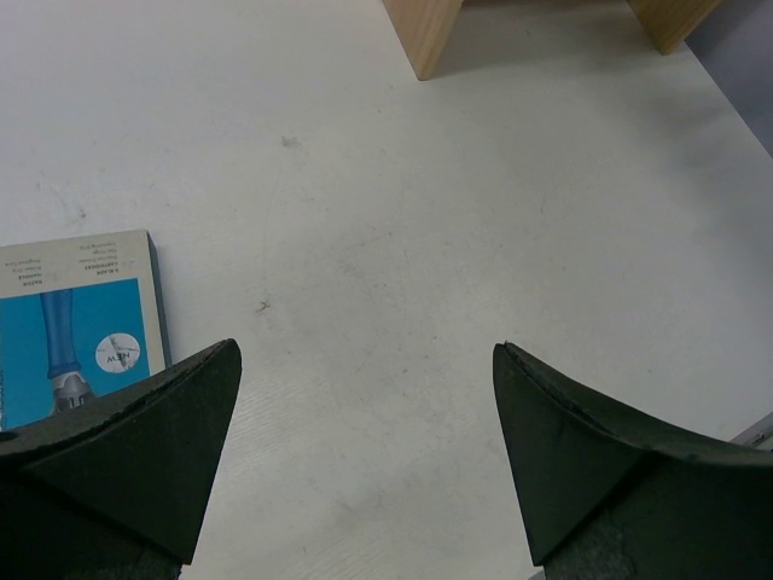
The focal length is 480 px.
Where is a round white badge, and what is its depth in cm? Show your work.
Pixel: (118, 353)
Endpoints: (96, 353), (140, 353)
Size in pixels = 140 − 96 = 44 px
True size ≈ 2.9 cm
Distance from the camera = focal length × true size / size in pixels = 480 × 2.9 / 44 = 31.6 cm
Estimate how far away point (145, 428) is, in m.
0.091
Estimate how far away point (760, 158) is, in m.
0.634
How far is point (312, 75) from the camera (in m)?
0.500
